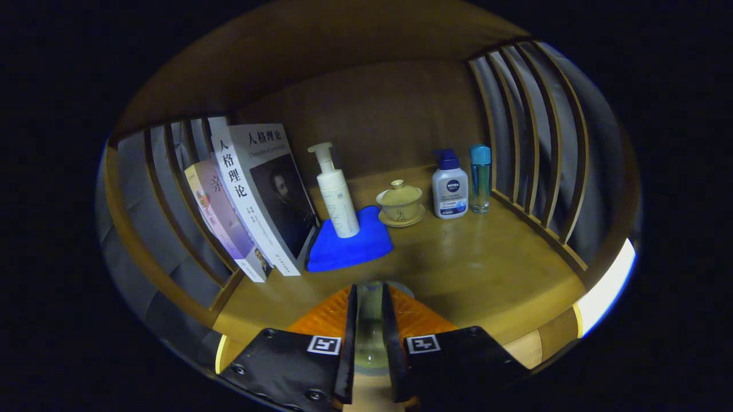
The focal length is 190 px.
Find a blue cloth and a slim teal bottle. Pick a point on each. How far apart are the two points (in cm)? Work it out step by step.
Blue cloth: at (337, 252), depth ≈ 27.5 cm
Slim teal bottle: at (479, 150), depth ≈ 25.1 cm
Offset in the image plane ≈ 29.2 cm
Depth offset = 27.5 - 25.1 = 2.4 cm
Total distance = √(offset in the image plane² + depth offset²) = √(29.2² + 2.4²) = 29.3 cm
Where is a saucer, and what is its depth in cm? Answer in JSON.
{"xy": [385, 219], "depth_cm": 34.2}
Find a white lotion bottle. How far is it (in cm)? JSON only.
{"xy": [332, 182], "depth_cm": 27.9}
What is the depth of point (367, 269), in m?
0.258
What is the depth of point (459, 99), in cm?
27.7
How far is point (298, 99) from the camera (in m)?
0.292
